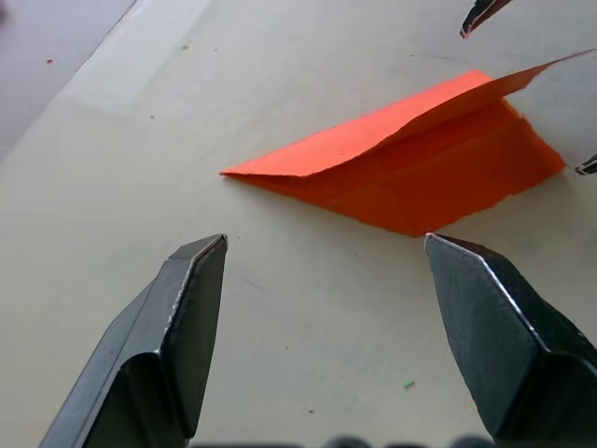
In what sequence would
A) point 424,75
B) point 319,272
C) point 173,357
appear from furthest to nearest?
point 424,75 > point 319,272 > point 173,357

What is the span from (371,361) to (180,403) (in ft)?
0.320

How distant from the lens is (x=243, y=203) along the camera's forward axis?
0.587 ft

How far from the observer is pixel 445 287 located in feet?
0.293

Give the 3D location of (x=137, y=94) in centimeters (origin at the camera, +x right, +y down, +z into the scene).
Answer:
(-9.7, -7.7, 22.0)

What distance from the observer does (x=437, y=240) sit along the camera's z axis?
9.4cm

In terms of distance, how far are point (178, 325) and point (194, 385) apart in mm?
15

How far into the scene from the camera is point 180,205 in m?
0.184

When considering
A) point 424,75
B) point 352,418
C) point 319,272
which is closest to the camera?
point 352,418

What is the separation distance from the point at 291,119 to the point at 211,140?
0.044 metres

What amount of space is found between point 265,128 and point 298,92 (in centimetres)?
2.9

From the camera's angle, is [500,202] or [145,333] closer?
[145,333]

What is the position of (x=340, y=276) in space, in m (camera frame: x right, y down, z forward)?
(0.018, 0.023, 0.159)

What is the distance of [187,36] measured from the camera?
238 millimetres

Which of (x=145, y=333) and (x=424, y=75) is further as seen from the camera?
(x=424, y=75)

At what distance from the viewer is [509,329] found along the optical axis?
6.3 cm

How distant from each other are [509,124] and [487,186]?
1.36 inches

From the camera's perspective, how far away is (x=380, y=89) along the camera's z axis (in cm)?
19.8

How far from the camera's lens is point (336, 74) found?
0.675ft

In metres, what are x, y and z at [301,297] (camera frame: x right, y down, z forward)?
(0.001, 0.032, 0.157)

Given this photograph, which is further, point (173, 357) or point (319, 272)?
point (319, 272)

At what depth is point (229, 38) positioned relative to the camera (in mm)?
231

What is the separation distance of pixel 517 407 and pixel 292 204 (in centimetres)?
12.7
